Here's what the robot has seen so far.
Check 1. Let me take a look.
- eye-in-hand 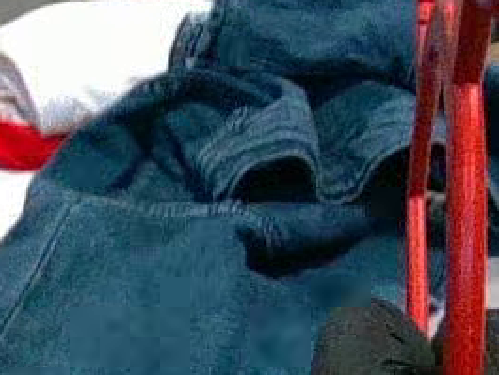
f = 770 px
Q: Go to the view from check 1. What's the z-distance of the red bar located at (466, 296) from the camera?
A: 2.7 inches
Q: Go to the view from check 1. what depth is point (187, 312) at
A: 13.1 inches
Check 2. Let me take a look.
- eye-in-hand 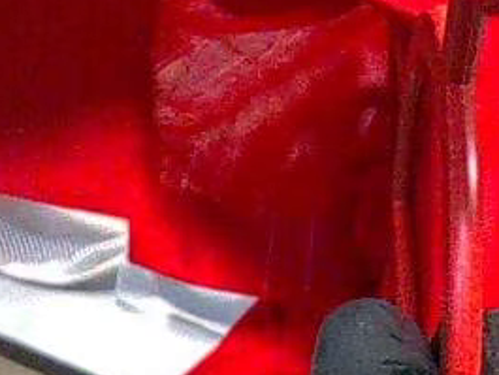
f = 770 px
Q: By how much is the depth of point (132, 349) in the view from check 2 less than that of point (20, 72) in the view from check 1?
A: 5.4 inches
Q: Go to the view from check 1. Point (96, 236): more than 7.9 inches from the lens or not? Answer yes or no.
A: Yes
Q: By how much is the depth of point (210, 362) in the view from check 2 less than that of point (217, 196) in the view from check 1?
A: 3.1 inches
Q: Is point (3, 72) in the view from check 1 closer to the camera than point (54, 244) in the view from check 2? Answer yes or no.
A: No
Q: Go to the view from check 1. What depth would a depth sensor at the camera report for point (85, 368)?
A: 12.2 inches
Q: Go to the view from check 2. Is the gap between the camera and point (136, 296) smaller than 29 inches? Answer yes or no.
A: Yes
